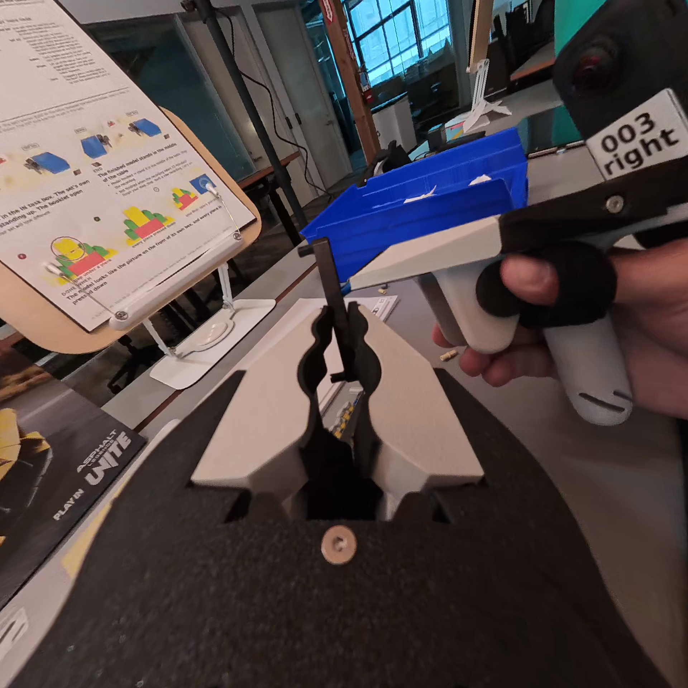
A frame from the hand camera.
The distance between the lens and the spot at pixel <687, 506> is 14.3 cm.
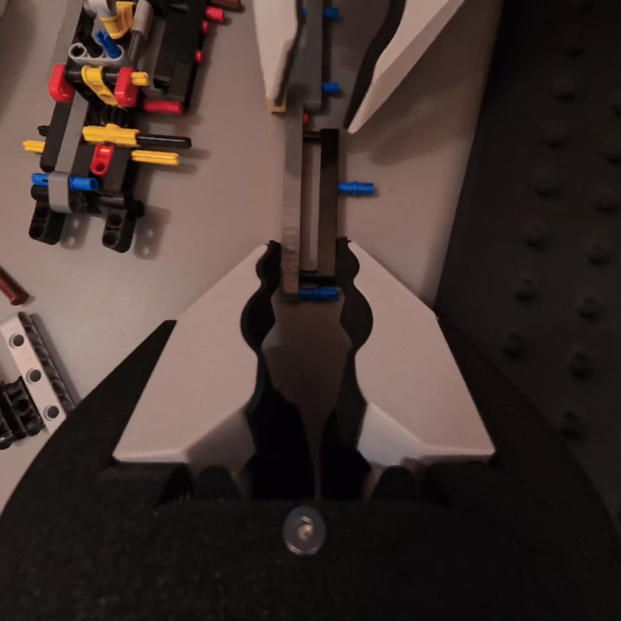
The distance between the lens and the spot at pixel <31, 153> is 15.5 cm.
